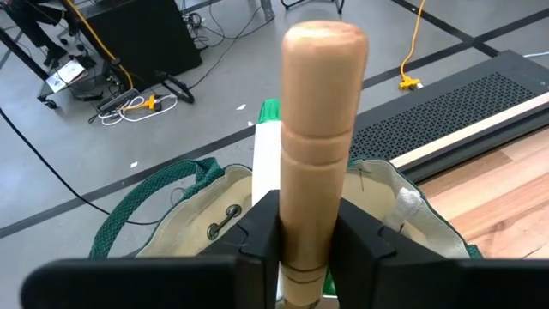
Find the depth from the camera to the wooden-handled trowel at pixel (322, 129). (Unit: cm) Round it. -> It's about 6 centimeters away.
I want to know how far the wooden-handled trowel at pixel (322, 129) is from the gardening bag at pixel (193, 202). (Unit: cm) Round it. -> Estimated: 12 centimeters.
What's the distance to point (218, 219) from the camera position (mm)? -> About 152 millimeters.
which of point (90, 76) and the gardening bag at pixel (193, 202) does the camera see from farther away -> Point (90, 76), it's more distant.
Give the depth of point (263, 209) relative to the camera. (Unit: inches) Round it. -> That's 3 inches.
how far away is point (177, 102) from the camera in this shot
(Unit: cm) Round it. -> Somewhere near 195 centimeters.
